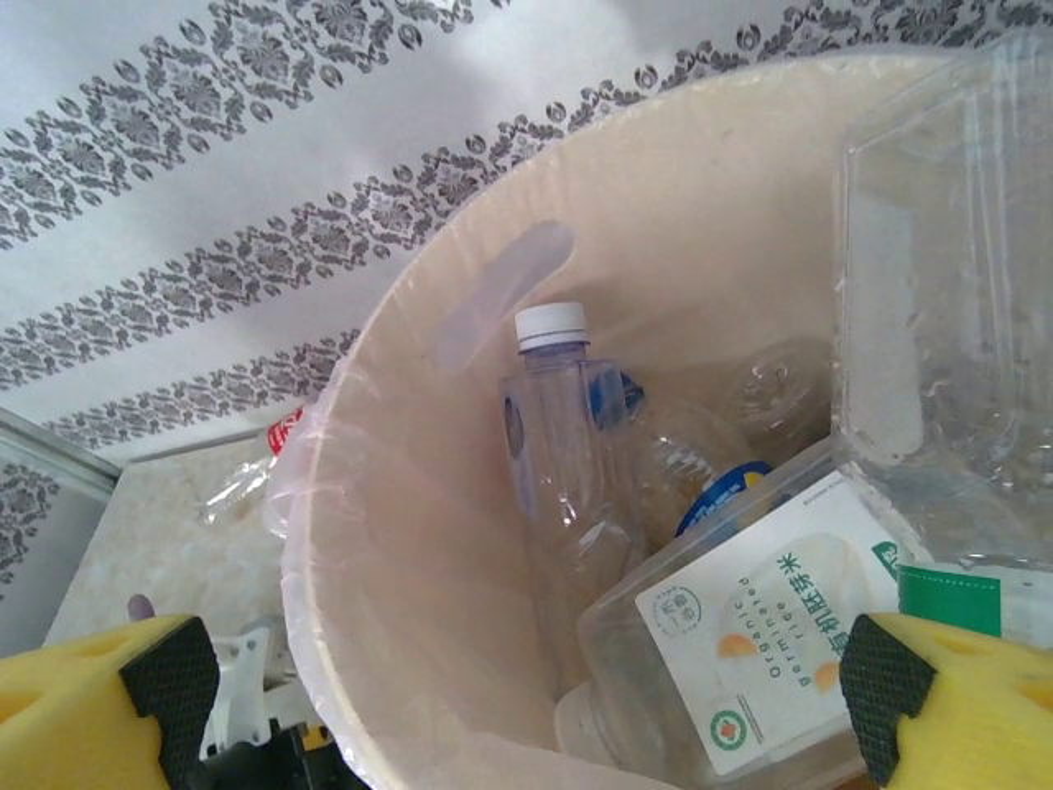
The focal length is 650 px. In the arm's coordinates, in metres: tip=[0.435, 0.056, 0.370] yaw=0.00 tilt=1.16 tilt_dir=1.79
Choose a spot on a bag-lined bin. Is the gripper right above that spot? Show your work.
Bag-lined bin: at (377, 543)
Going straight down, the gripper lands at: (731, 774)
Error right in the picture ≈ -0.092 m
Error up in the picture ≈ 0.067 m
Picture right, in the arm's axes = (cos(yaw), sin(yaw)) = (cos(0.00), sin(0.00)) = (1.000, 0.000)
Picture up, in the arm's axes = (-sin(yaw), cos(yaw)) = (0.000, 1.000)
Move = error right × picture right + error up × picture up = -0.092 × (1.000, 0.000) + 0.067 × (0.000, 1.000) = (-0.092, 0.067) m
New position = tip + move = (0.435, 0.056) + (-0.092, 0.067) = (0.343, 0.123) m
Length of the move = √((-0.092)² + 0.067²) = 0.114 m
Lined up (within 0.02 m)? 0.114 ≥ 0.02, so no
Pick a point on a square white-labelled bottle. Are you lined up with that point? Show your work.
Square white-labelled bottle: at (772, 636)
Going straight down, the gripper lands at: (731, 774)
Error right in the picture ≈ 0.021 m
Error up in the picture ≈ 0.036 m
Picture right, in the arm's axes = (cos(yaw), sin(yaw)) = (cos(0.00), sin(0.00)) = (1.000, 0.000)
Picture up, in the arm's axes = (-sin(yaw), cos(yaw)) = (0.000, 1.000)
Move = error right × picture right + error up × picture up = 0.021 × (1.000, 0.000) + 0.036 × (0.000, 1.000) = (0.021, 0.036) m
New position = tip + move = (0.435, 0.056) + (0.021, 0.036) = (0.456, 0.092) m
Length of the move = √(0.021² + 0.036²) = 0.042 m
Lined up (within 0.02 m)? 0.042 ≥ 0.02, so no
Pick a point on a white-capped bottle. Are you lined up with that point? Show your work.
White-capped bottle: at (568, 445)
Going straight down, the gripper lands at: (731, 774)
Error right in the picture ≈ -0.047 m
Error up in the picture ≈ 0.132 m
Picture right, in the arm's axes = (cos(yaw), sin(yaw)) = (cos(0.00), sin(0.00)) = (1.000, 0.000)
Picture up, in the arm's axes = (-sin(yaw), cos(yaw)) = (0.000, 1.000)
Move = error right × picture right + error up × picture up = -0.047 × (1.000, 0.000) + 0.132 × (0.000, 1.000) = (-0.047, 0.132) m
New position = tip + move = (0.435, 0.056) + (-0.047, 0.132) = (0.388, 0.188) m
Length of the move = √((-0.047)² + 0.132²) = 0.140 m
Lined up (within 0.02 m)? 0.140 ≥ 0.02, so no
